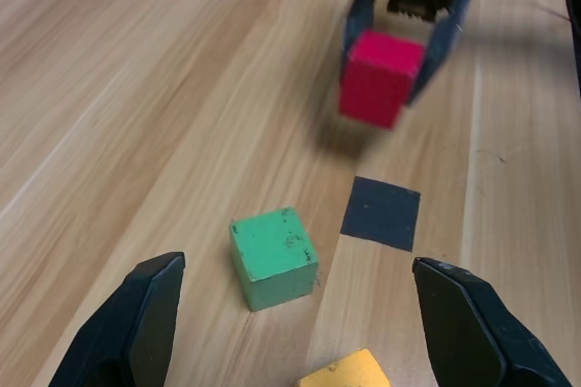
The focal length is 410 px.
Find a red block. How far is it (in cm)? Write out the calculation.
Position in the image: (382, 67)
Endpoints: (345, 67), (411, 89)
Size in the image = √((411 − 345)² + (89 − 67)²) = 70 px
Physical size ≈ 4.2 cm
Depth = focal length × physical size / size in the image = 410 × 4.2 / 70 = 24.6 cm
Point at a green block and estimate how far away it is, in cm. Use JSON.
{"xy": [276, 261], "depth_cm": 21.5}
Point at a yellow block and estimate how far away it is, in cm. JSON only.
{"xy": [354, 381], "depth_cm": 18.3}
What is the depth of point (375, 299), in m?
0.25
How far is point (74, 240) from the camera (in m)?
0.27
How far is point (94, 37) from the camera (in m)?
0.39
